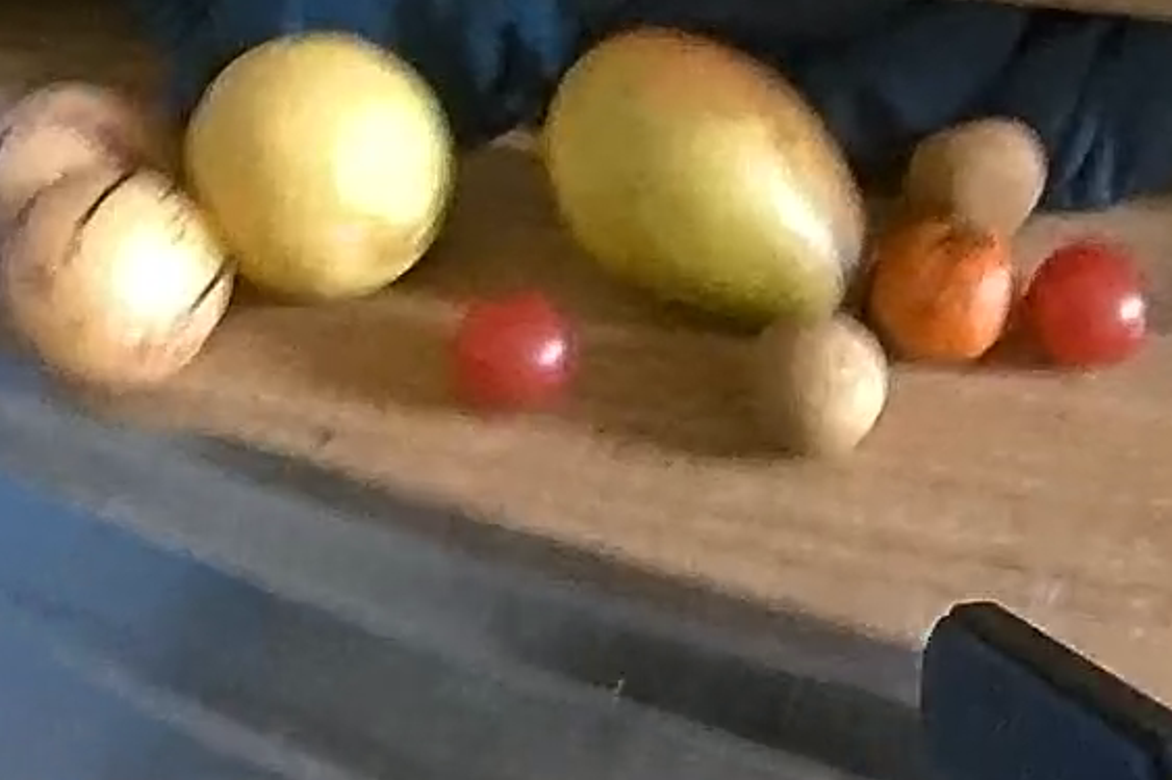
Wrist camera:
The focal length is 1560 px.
1. If the yellow-green mango located at [704, 175] slid steadily rightward across the picture while the yellow lemon located at [323, 165] stayed put, would their side-to-side gap shrink at first? Return JSON.
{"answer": "no"}
2. Is it false or true that the yellow-green mango located at [704, 175] lies on the side of the yellow lemon located at [323, 165] opposite the left? Return JSON.
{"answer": "true"}
